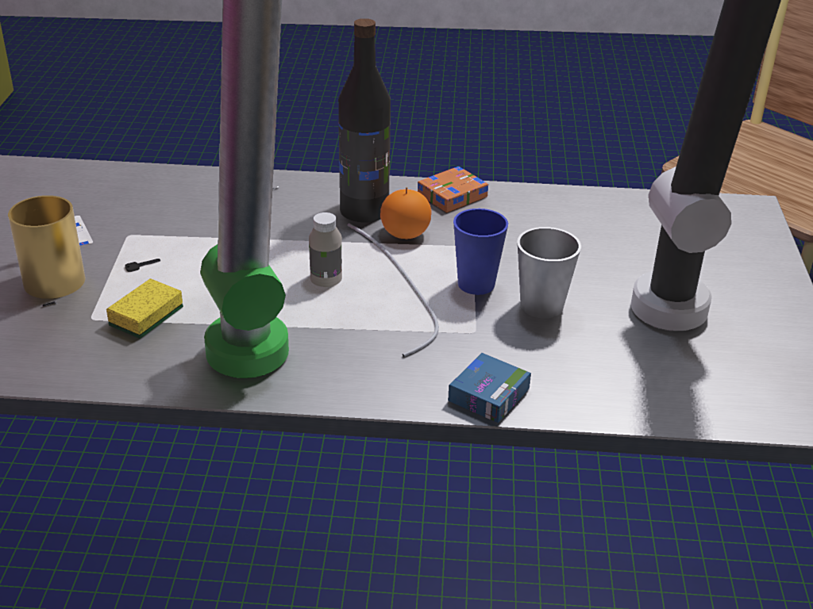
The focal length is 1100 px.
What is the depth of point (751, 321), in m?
1.478
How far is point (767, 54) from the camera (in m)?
2.737
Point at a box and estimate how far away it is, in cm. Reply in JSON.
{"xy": [452, 189], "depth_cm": 170.6}
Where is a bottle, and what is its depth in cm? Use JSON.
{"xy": [325, 251], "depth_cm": 148.7}
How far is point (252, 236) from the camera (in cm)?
126.5
